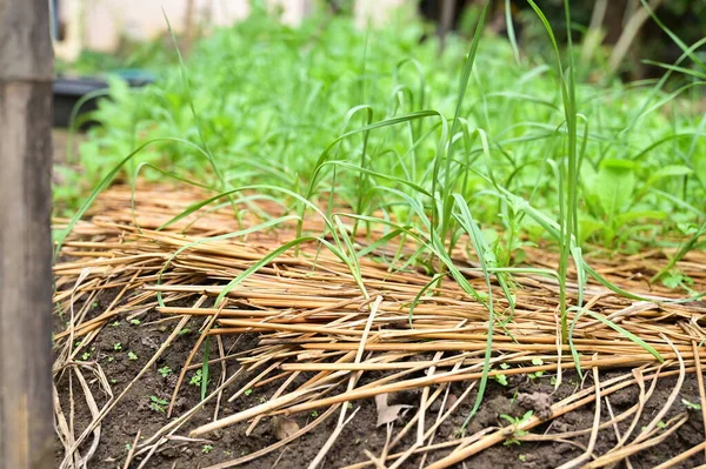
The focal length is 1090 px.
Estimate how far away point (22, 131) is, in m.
1.227
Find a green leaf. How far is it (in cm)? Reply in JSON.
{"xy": [614, 185], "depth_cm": 168.8}
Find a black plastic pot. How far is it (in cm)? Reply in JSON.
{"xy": [80, 91], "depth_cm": 310.4}
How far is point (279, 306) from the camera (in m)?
1.458
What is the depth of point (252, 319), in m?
1.446
